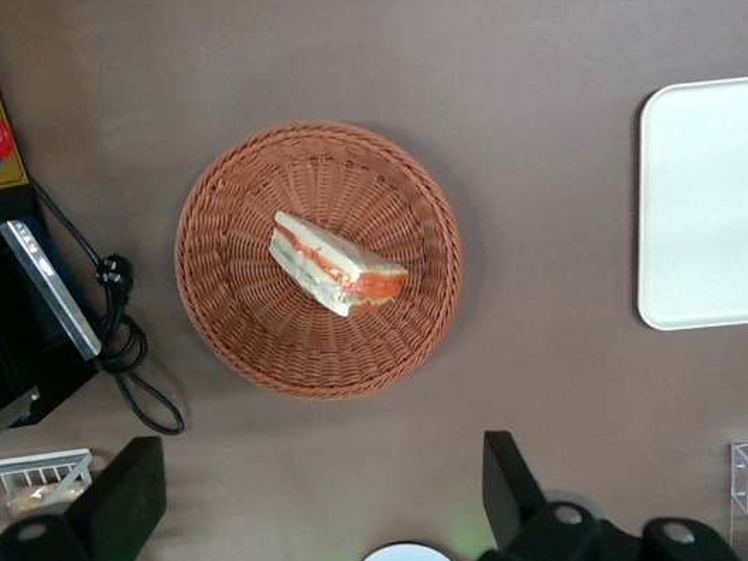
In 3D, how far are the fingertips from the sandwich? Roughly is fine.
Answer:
The sandwich is located 339 mm from the end effector's fingertips.
